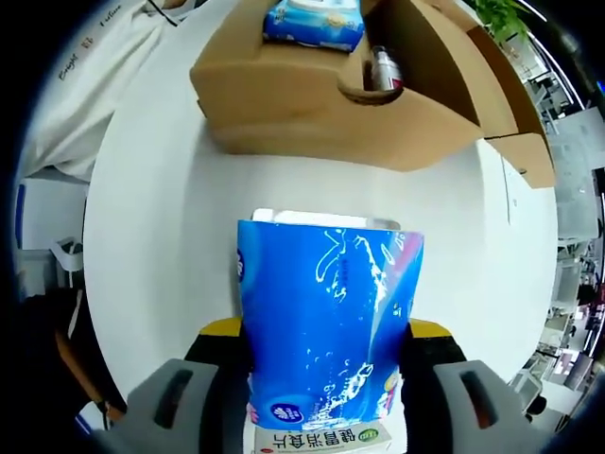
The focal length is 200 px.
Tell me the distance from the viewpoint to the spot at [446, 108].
The camera is 69 millimetres from the spot at [446, 108].

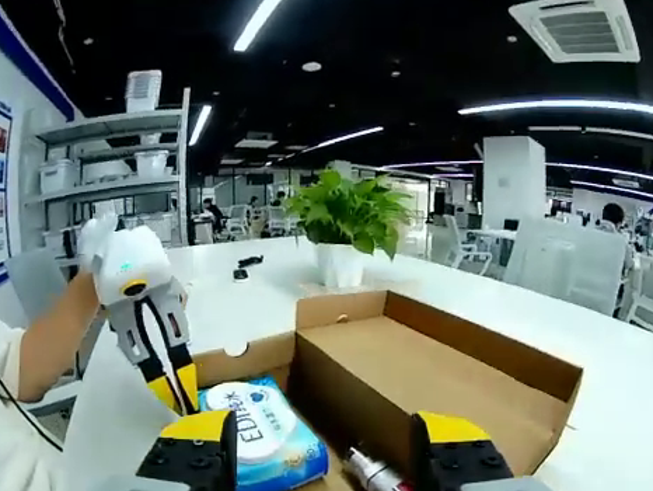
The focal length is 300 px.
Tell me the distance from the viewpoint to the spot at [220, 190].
The camera is 5333 millimetres from the spot at [220, 190].

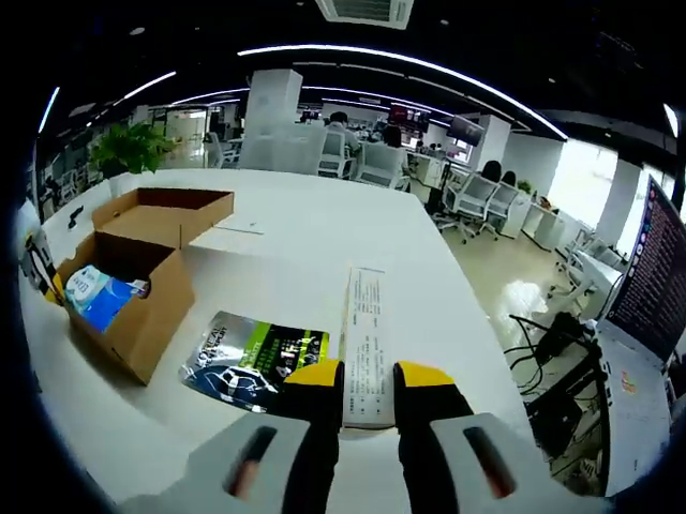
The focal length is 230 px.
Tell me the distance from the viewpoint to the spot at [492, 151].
The camera is 4909 millimetres from the spot at [492, 151].

